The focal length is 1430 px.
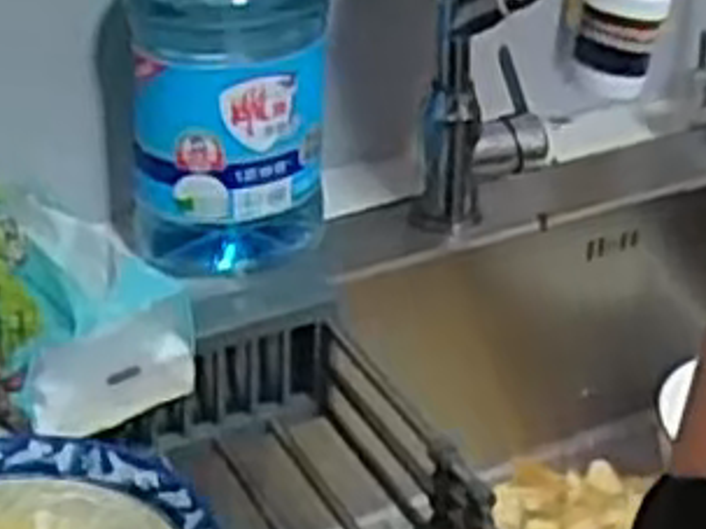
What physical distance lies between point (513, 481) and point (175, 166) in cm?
34.6

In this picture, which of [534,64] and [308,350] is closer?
[308,350]

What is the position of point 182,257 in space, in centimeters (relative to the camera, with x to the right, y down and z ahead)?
(-10.3, -0.5, 88.4)

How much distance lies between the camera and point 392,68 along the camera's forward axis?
0.931 meters

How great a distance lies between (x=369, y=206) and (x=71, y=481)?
1.177ft

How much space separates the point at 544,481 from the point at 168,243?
1.050 feet

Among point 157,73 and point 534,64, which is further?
point 534,64

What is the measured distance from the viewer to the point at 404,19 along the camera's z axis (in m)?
0.892

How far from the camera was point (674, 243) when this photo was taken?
1.000m

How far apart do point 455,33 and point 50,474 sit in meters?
0.350

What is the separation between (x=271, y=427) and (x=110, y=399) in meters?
0.142

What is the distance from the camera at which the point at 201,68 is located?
2.615 ft

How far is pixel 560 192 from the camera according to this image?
37.34 inches

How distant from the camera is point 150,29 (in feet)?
2.542

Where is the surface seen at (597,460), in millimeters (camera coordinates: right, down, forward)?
(174, 139, 1020)

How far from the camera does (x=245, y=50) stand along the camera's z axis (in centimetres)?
78.8

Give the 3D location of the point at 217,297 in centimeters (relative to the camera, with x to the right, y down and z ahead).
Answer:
(-7.8, 1.8, 84.9)

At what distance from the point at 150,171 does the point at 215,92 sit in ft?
0.197

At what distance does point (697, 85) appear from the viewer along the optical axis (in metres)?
0.982

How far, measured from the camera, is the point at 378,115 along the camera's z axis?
3.161 ft
